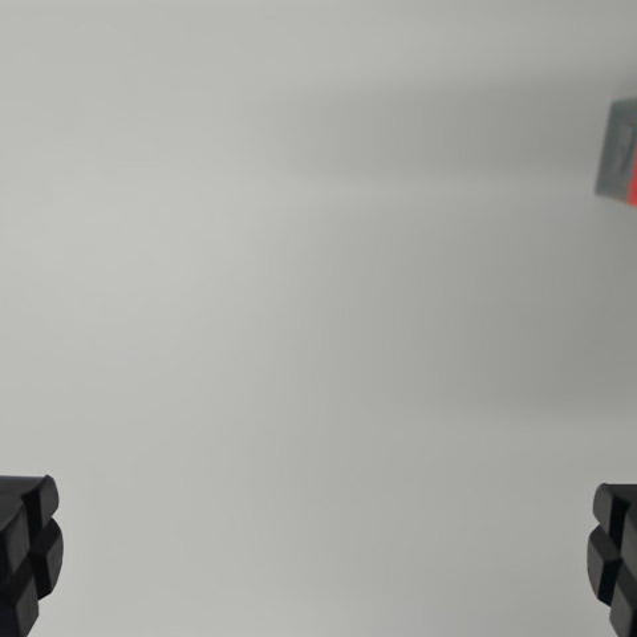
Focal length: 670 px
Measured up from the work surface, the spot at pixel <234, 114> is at 0.00 meters.
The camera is 0.42 meters above the work surface.
